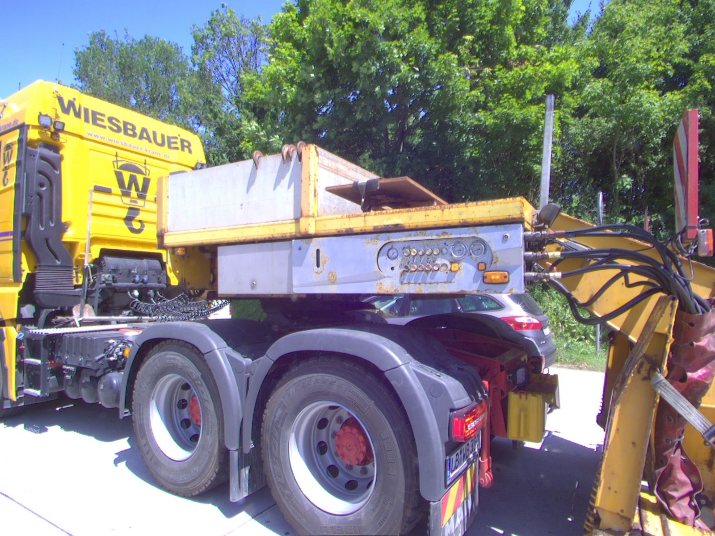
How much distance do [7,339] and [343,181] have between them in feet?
13.4

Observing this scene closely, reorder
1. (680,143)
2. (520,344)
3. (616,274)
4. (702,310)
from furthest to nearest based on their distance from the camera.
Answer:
1. (520,344)
2. (616,274)
3. (680,143)
4. (702,310)

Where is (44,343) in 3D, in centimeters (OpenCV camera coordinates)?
(-305, 71, 425)

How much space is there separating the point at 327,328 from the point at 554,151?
6.86 ft

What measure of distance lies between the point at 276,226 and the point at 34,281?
12.7 ft

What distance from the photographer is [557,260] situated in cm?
198

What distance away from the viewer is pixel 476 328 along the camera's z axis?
3750 mm

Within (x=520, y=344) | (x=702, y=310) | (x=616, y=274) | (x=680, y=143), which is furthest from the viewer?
(x=520, y=344)

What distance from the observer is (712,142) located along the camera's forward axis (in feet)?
5.28

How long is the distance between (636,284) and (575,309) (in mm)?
280

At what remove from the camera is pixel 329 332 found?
353cm

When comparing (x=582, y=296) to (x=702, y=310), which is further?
(x=582, y=296)

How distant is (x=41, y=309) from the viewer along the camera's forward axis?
4.81 metres

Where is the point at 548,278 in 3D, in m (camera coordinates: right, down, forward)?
(0.84, 0.05, 1.94)

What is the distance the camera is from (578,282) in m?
2.01

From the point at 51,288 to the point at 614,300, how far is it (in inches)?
204

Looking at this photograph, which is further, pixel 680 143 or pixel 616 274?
pixel 616 274

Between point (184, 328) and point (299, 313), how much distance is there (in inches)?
53.4

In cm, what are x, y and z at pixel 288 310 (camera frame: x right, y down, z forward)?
(-52, 30, 327)

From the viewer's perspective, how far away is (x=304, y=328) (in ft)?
11.5

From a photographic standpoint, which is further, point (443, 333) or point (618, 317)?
point (443, 333)

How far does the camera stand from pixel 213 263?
3.46 metres

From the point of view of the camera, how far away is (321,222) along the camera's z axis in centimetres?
233
